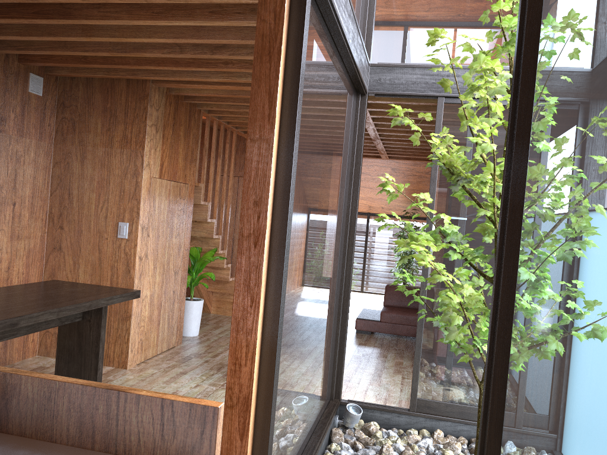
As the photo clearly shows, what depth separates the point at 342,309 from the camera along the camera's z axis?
3.87 m

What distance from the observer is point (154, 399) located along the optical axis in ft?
3.50

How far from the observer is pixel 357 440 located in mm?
3672

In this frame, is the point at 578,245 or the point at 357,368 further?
the point at 357,368

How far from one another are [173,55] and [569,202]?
8.62ft

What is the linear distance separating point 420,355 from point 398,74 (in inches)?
80.0

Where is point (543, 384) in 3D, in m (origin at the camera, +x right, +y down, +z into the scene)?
(0.74, 0.49, 1.67)

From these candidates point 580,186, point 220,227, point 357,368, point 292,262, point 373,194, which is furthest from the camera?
point 373,194

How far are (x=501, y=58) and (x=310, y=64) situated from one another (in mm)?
1964

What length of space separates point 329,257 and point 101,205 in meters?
2.10

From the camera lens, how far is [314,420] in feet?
10.6

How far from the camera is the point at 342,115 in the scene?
3.26 m

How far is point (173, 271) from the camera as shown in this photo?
4843 millimetres

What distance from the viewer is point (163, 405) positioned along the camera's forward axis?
1.06m

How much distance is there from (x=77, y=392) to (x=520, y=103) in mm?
1485

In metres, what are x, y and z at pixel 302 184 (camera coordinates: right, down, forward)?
(-0.05, -0.21, 2.34)

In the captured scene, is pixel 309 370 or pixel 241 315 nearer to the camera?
pixel 241 315

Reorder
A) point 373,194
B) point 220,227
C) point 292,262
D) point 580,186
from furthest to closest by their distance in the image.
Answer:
point 373,194 → point 220,227 → point 292,262 → point 580,186

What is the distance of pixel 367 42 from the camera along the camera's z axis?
3.83 m

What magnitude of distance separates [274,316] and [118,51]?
7.92ft

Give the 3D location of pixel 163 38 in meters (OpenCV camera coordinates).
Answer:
(-0.86, -1.12, 3.05)

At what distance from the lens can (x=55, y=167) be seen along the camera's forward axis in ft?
14.2

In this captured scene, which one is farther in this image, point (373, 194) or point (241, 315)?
point (373, 194)
